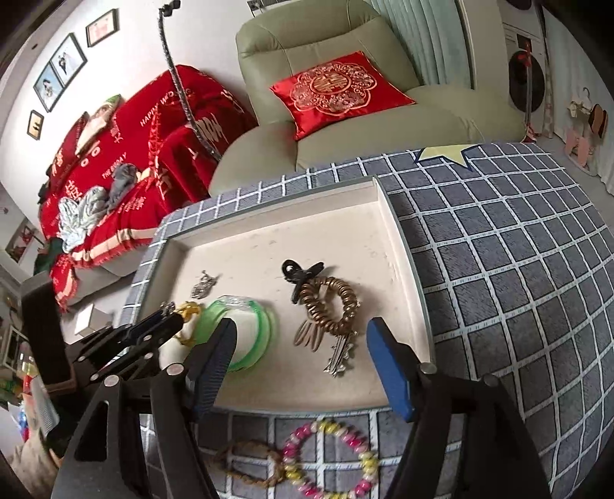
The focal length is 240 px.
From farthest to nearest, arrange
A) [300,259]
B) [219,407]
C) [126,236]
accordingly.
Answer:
[126,236], [300,259], [219,407]

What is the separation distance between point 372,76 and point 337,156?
43.4 centimetres

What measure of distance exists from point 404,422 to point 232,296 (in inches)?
7.36

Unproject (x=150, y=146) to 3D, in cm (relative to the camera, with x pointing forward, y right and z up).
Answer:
(79.7, -66.6, 51.3)

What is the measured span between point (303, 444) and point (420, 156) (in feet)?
1.186

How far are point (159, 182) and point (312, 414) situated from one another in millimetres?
865

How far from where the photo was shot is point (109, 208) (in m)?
1.009

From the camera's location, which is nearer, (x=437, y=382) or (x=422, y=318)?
(x=437, y=382)

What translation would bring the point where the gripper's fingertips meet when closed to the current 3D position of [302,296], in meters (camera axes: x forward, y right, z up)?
(0.067, 0.000, 0.008)

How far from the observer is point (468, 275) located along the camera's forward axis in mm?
168

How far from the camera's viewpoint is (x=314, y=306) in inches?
7.30

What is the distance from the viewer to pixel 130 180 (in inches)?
43.44

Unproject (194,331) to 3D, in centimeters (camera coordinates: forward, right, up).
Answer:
(22.4, -11.2, -7.3)

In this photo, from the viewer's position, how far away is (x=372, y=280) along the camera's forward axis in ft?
0.651

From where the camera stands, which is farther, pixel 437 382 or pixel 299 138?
pixel 299 138

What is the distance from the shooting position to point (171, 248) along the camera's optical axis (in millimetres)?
305

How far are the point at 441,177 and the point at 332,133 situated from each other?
453 millimetres

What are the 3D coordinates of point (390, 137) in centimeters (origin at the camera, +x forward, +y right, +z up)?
(49.6, 22.1, 30.7)

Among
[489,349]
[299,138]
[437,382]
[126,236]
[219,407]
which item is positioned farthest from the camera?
[126,236]

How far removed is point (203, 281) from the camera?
25.6 cm

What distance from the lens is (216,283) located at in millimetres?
259

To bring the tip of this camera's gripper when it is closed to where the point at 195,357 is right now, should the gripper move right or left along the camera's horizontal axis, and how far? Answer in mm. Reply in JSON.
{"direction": "left", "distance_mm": 43}

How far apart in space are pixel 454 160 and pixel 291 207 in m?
0.239

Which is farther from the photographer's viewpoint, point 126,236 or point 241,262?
point 126,236

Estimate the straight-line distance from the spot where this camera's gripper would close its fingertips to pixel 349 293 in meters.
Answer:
0.060

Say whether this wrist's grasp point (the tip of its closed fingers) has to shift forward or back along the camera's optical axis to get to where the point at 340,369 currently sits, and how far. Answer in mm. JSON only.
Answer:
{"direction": "forward", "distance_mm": 30}

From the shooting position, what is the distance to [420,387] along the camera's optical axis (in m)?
0.068
